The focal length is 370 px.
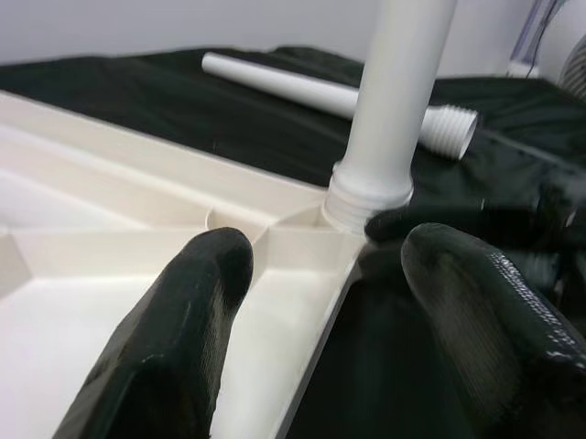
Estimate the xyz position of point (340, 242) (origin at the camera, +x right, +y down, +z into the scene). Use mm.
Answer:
(27, 15, 230)

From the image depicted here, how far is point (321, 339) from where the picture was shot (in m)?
0.19

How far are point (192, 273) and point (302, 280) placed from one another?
165 mm

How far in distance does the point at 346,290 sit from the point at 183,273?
166mm

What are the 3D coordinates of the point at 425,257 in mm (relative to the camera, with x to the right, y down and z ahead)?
(31, 9, 88)

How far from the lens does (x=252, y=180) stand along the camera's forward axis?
26.0cm

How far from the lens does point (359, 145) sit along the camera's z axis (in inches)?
8.57

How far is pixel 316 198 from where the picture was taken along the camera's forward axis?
0.26 meters

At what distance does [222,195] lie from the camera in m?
0.26

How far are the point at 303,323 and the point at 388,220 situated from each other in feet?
0.24

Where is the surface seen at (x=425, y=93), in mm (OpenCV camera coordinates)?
(70, -68, 200)

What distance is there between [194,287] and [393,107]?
0.17 metres

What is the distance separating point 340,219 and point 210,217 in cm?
8.5

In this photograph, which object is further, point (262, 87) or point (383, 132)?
point (262, 87)

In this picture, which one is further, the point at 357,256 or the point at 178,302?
the point at 357,256

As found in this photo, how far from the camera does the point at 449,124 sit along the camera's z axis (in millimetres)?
395

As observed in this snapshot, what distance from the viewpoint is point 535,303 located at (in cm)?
6.2

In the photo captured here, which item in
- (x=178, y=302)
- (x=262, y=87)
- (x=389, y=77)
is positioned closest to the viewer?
(x=178, y=302)

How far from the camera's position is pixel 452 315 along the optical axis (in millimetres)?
77

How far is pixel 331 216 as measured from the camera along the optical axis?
0.779 ft

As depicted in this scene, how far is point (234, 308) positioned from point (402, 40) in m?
0.16

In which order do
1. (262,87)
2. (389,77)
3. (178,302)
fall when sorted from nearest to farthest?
(178,302) → (389,77) → (262,87)

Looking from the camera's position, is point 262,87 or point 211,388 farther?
point 262,87
